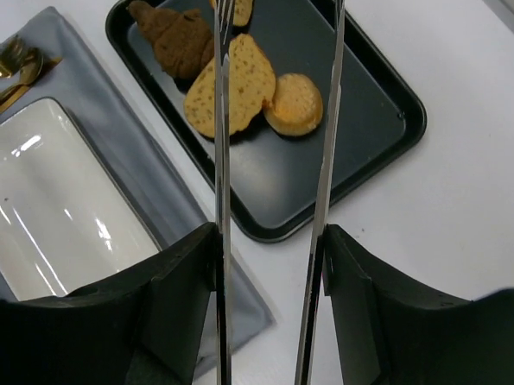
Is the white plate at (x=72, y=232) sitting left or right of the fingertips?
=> Left
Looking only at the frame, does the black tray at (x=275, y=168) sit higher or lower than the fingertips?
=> Higher
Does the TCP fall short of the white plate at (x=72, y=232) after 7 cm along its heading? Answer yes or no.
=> Yes
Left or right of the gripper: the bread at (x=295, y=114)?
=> Right
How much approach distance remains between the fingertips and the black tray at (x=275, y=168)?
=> Around 18.5 cm
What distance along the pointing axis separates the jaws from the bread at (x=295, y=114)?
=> Around 20.7 cm
